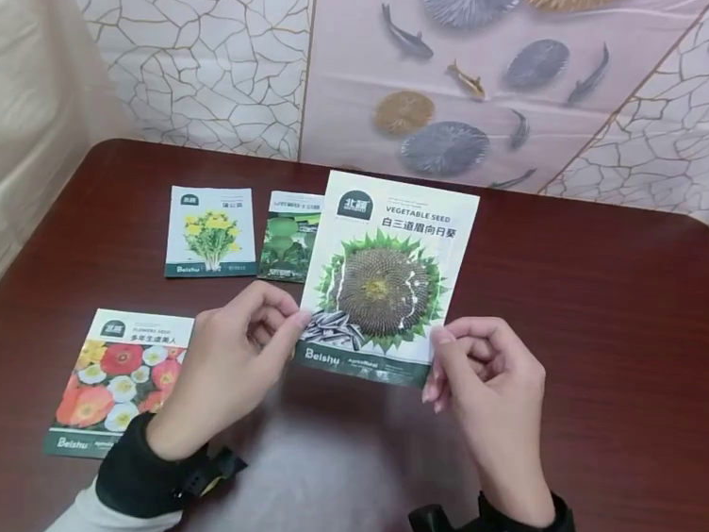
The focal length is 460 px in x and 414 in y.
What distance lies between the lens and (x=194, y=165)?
69.3 centimetres

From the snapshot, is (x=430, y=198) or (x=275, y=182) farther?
(x=275, y=182)

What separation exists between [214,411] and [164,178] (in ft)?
1.582

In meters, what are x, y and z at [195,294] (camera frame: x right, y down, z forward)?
(-0.197, 0.039, 0.547)

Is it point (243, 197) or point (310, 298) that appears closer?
point (310, 298)

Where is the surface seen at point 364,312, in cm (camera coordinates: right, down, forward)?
(0.7, 4.0, 35.8)

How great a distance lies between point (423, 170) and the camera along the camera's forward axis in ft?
2.391

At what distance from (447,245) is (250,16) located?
1.292 ft

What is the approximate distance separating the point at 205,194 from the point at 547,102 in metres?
0.474

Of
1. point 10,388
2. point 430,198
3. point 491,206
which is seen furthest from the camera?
point 491,206

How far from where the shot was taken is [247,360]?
31.2 centimetres

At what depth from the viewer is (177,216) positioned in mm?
616

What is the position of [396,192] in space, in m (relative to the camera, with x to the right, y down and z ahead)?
(0.031, -0.061, 0.343)

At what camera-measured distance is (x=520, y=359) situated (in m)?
0.337

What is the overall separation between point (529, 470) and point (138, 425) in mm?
268

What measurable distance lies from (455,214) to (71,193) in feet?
1.837

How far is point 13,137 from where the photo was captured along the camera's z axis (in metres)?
0.471

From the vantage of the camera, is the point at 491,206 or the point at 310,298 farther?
the point at 491,206

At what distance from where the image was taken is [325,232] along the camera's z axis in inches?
13.72

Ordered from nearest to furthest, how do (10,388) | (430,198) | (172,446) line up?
(172,446)
(430,198)
(10,388)

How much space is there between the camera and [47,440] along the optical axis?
419 millimetres

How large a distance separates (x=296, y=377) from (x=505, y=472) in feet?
0.815

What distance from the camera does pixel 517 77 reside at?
1.836ft
